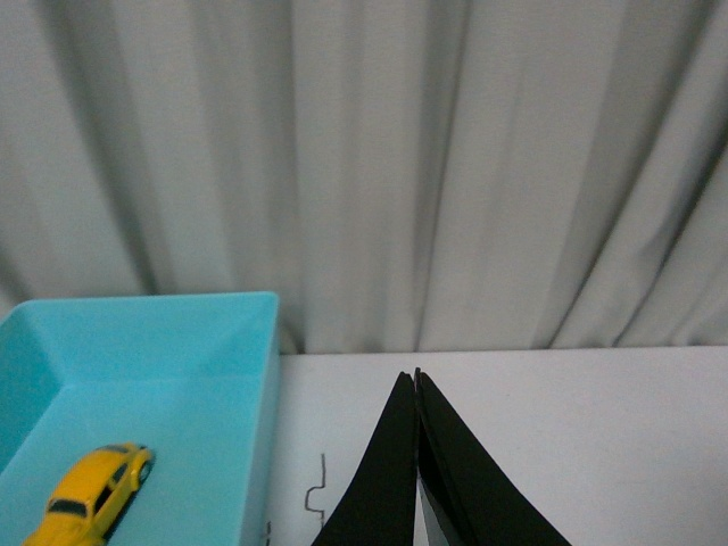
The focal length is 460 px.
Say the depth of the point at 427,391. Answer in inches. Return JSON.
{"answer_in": 3.5}
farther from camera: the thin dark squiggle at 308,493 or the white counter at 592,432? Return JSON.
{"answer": "white counter"}
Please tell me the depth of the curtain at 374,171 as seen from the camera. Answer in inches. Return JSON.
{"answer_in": 15.0}
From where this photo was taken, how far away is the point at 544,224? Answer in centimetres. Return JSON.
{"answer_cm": 41.7}
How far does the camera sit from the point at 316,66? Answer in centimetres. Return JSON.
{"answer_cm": 32.6}
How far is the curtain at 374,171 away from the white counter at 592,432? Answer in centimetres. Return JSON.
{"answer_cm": 32.0}
